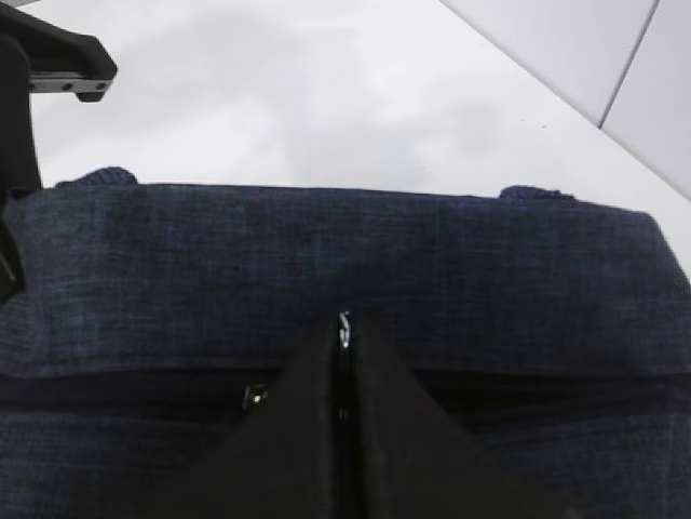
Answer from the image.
What's the camera's distance to the spot at (471, 182)?
1: 144.6 centimeters
2: 77.6 centimeters
3: 22.3 centimeters
4: 41.6 centimeters
4
What's the camera's distance to the spot at (253, 111)?
1: 22.2 centimeters
2: 47.8 centimeters
2
What's the camera's distance to the spot at (506, 31)?
1: 21.0 centimeters
2: 32.3 centimeters
3: 49.6 centimeters
3
What's the camera's distance to the spot at (378, 26)?
1: 33.6 centimeters
2: 55.3 centimeters
2
What's the camera's distance to the spot at (647, 62)?
1: 21.1 centimeters
2: 37.9 centimeters
2
